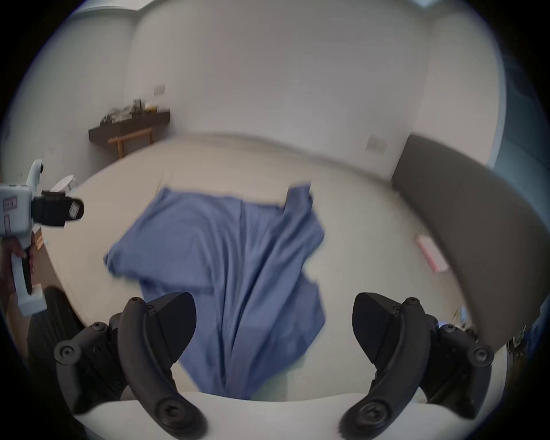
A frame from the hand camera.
The range from the camera to the spot at x=253, y=136 is 128.4 cm.
The distance from the camera to the spot at x=319, y=286 is 35.8 cm.
The camera is separated from the spot at x=178, y=184 by 57.8 cm.
